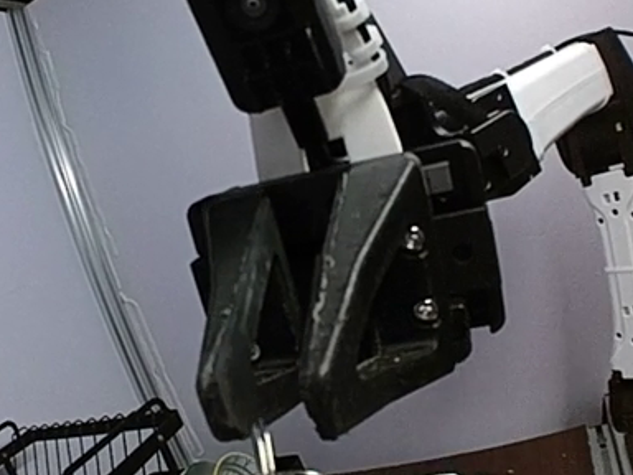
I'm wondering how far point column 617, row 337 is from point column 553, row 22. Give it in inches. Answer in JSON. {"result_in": 15}
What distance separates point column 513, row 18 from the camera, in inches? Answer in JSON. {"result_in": 25}
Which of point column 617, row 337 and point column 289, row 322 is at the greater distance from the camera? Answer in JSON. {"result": "point column 617, row 337"}
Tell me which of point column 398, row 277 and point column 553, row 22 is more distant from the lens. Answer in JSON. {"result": "point column 553, row 22"}
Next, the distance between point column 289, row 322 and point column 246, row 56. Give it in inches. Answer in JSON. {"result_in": 3}
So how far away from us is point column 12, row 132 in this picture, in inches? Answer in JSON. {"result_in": 33}
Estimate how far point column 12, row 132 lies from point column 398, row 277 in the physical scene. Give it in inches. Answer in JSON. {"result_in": 35}
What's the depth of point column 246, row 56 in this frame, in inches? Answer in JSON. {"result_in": 6}
